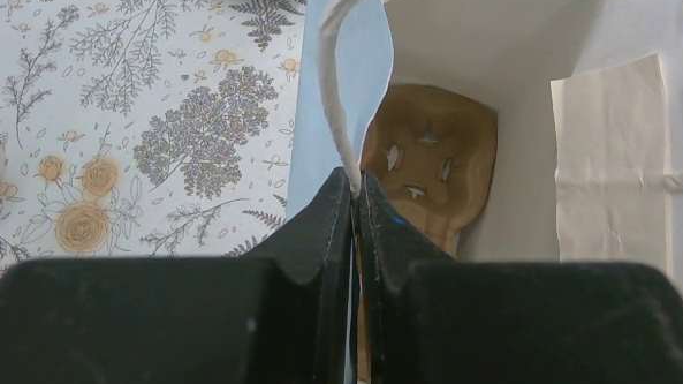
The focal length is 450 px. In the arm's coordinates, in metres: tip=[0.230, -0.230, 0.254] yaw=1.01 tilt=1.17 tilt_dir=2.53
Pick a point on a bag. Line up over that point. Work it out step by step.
Bag: at (582, 58)
Spot straight below the gripper: (323, 229)
Gap right in the picture ≈ 0.120 m
Gap up in the picture ≈ 0.073 m
Picture right, in the arm's axes = (cos(yaw), sin(yaw)) = (cos(1.01), sin(1.01)) = (0.532, 0.847)
Picture up, in the arm's axes = (-sin(yaw), cos(yaw)) = (-0.847, 0.532)
Move = gap right × picture right + gap up × picture up = 0.120 × (0.532, 0.847) + 0.073 × (-0.847, 0.532) = (0.002, 0.140) m
New position = tip + move = (0.230, -0.230) + (0.002, 0.140) = (0.232, -0.090) m
Distance to move = √(0.002² + 0.140²) = 0.140 m
Lined up before moving (within 0.02 m)? 0.140 ≥ 0.02, so no
